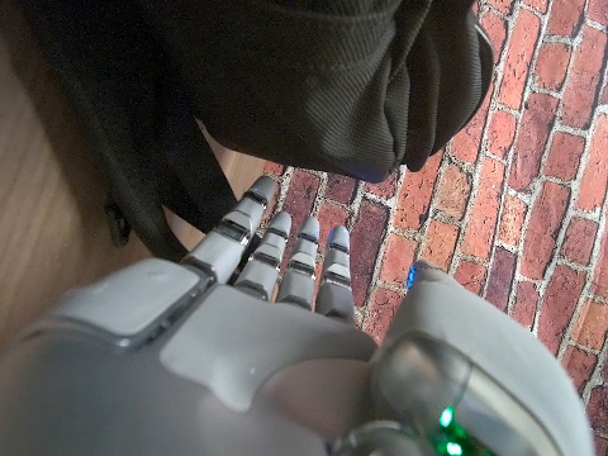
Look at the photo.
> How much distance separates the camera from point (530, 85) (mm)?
Around 540 millimetres.
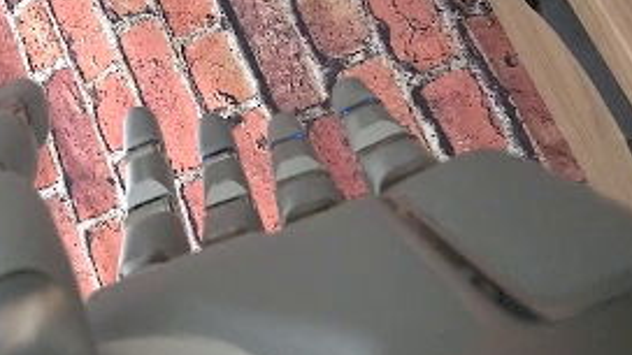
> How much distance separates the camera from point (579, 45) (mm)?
Around 479 millimetres.
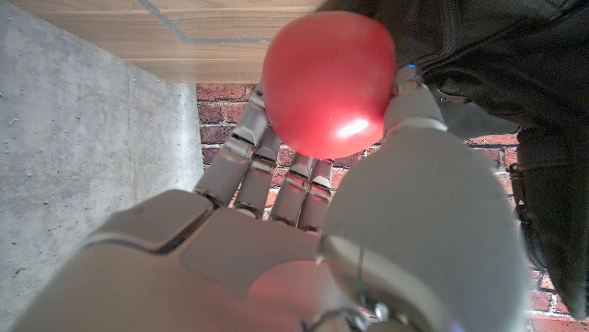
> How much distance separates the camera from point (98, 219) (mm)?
Around 471 millimetres.
